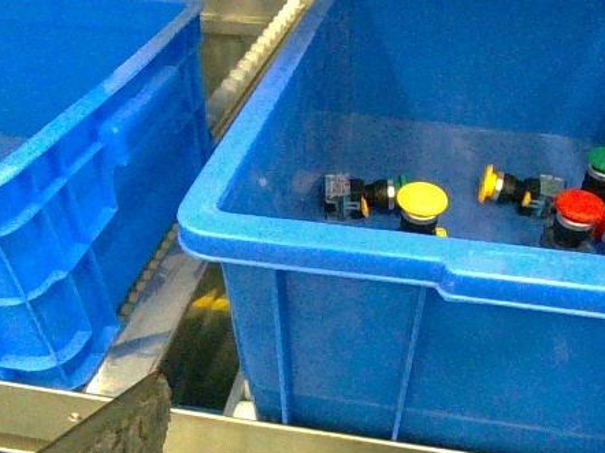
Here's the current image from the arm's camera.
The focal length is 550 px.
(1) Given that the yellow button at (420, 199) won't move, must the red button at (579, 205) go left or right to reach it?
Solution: left
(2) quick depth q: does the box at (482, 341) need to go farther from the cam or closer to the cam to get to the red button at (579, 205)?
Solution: farther
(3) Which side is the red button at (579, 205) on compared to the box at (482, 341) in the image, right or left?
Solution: right
